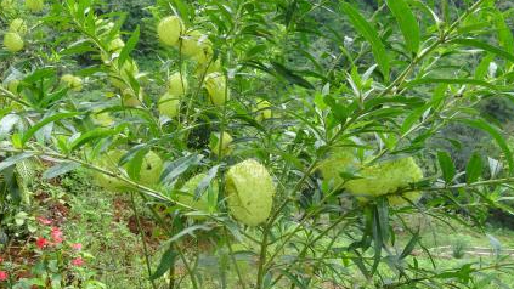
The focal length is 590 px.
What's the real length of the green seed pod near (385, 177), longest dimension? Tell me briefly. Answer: Best guess, 0.084 m.
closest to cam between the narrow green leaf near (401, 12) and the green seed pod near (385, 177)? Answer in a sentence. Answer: The narrow green leaf is closest.
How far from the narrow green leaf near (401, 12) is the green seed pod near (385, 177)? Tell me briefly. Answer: Approximately 0.208 m.
